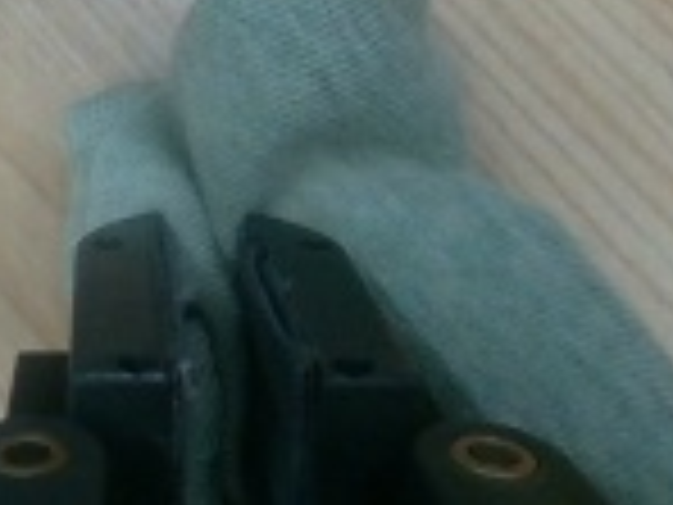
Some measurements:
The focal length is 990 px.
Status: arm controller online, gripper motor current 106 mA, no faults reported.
checking depth order, pixel (65, 175) or pixel (306, 129) nearer the camera?
pixel (306, 129)
How far are pixel (325, 375) and the grey-green sock at (411, 238) from each other?
1.7 centimeters
I want to know how far the grey-green sock at (411, 238) is from the camera.
8.6 centimeters
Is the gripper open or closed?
Partly closed, with fabric between the jaws.
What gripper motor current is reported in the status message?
The reported gripper motor current is 106 mA.
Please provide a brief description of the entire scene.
A grey-green knitted item, which appears to be a sock, lies bunched on a light surface with a wood-grain pattern. Two dark gripper jaws extend from the bottom of the view, with part of the fabric between them. The image is somewhat blurry.
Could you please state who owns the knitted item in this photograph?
The ownership of the knitted item cannot be determined from the photograph.
